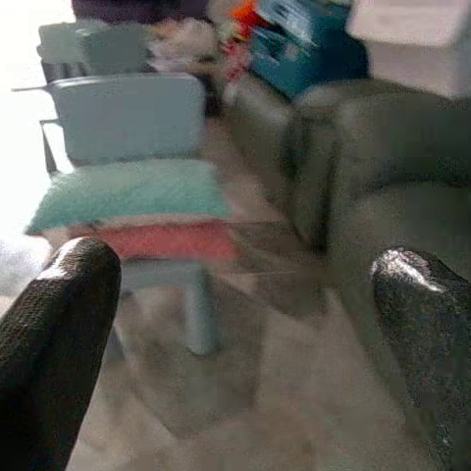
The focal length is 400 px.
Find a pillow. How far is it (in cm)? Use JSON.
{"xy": [161, 188], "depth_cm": 90.4}
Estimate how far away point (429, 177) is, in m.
0.883
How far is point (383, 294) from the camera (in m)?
0.094
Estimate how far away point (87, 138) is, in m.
1.012
